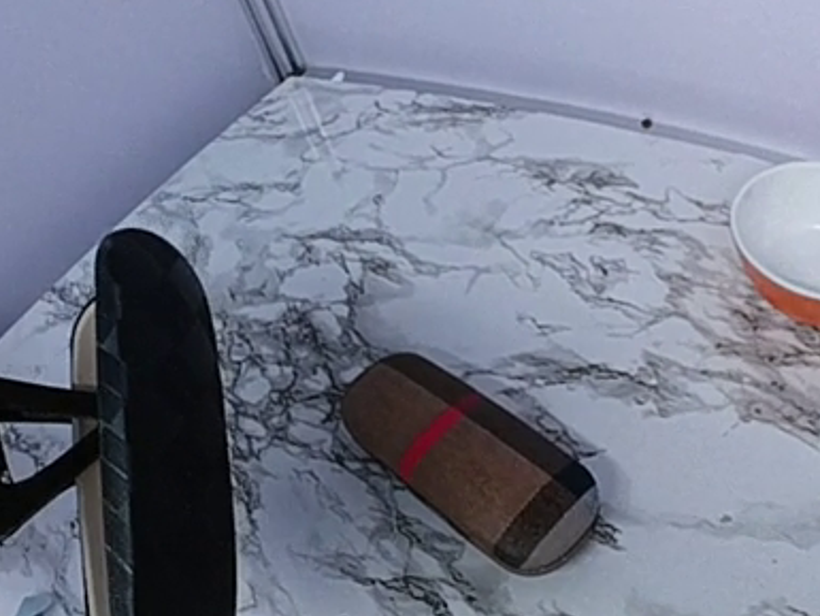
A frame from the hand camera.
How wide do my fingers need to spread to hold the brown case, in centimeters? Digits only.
6.1
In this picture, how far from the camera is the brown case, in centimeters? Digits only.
33.4
